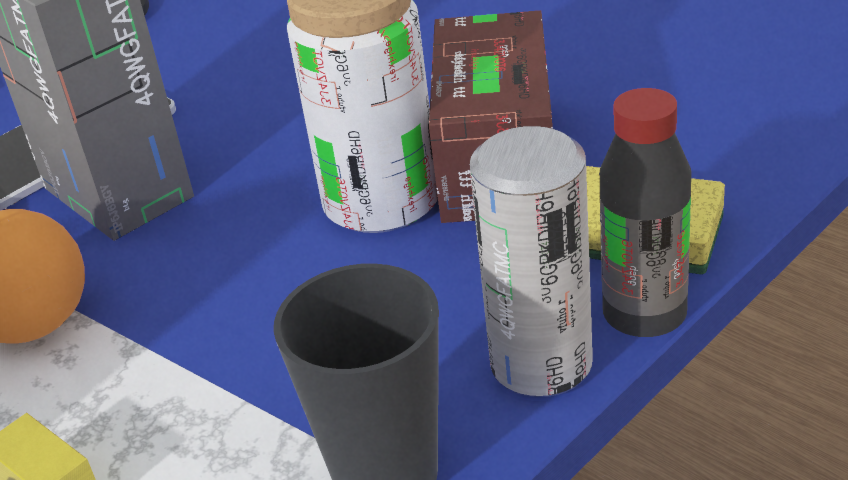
does point <817, 474> sit further than 1000 millimetres away from the lens
=> Yes.
does the bottle at <645, 217> sit further than 270 millimetres away from the lens
=> Yes.
does the cup at <373, 400> sit further than 400 millimetres away from the lens
=> Yes.
does the can at <534, 258> sit further than 1200 millimetres away from the lens
=> No.
does point <374, 173> sit further than 300 millimetres away from the lens
=> Yes.
does point <786, 178> sit further than 2000 millimetres away from the lens
=> No.
Give the depth of the box at <482, 94> relative to the camera.
=> 714 millimetres.
